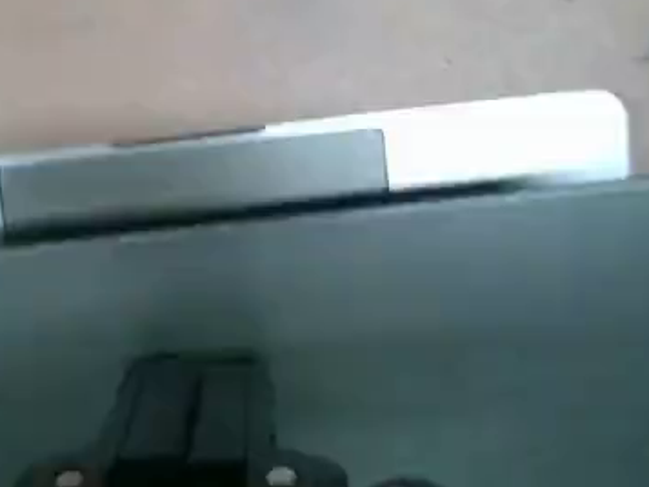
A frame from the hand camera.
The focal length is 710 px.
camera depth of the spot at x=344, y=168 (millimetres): 249
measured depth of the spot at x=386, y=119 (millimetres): 247
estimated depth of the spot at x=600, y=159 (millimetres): 257
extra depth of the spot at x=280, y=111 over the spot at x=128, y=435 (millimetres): 132
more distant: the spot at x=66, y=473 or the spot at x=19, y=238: spot at x=19, y=238
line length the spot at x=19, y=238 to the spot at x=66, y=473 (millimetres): 157
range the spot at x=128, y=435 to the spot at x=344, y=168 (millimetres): 150
